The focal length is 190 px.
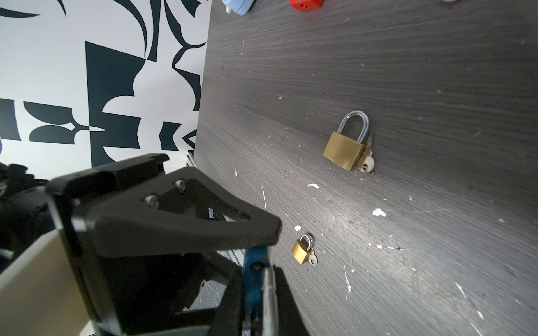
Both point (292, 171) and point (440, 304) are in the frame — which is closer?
point (440, 304)

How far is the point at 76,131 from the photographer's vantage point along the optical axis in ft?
1.784

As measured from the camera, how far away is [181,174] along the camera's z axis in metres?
0.117

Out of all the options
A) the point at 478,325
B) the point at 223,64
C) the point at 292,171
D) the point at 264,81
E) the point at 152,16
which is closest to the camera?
the point at 478,325

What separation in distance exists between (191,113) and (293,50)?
51.3cm

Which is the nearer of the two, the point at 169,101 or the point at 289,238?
the point at 289,238

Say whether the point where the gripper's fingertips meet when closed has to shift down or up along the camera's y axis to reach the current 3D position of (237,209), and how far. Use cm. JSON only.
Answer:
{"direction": "up", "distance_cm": 3.1}

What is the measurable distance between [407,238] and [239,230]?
0.149 m

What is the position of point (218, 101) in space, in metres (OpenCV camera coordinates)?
(-0.101, -0.165, 0.484)

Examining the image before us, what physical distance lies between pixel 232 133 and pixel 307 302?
0.318 meters

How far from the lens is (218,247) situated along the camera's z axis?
0.082 metres

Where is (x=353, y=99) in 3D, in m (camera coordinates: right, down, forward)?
(0.097, -0.066, 0.189)

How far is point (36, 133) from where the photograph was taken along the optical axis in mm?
504

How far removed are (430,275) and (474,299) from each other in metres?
0.022

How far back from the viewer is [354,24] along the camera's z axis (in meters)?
0.189

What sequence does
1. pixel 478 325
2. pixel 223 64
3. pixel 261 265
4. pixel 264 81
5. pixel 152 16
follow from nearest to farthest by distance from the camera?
pixel 261 265 < pixel 478 325 < pixel 264 81 < pixel 223 64 < pixel 152 16

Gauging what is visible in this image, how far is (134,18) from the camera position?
1.686 feet

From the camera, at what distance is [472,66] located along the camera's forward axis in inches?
4.87

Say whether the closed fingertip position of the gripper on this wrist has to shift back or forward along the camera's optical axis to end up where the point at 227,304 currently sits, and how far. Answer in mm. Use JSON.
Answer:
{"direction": "back", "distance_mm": 28}

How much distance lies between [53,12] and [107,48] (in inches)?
4.19

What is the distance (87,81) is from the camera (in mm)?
515

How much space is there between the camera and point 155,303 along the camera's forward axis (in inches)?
4.34

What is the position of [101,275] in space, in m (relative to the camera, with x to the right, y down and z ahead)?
(-0.072, 0.046, 0.087)

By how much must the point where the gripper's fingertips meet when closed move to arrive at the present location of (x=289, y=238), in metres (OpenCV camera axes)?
(0.046, 0.042, 0.171)

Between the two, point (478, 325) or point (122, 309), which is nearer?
point (122, 309)

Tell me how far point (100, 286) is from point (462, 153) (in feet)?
0.740

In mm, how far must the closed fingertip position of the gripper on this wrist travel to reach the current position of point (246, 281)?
18
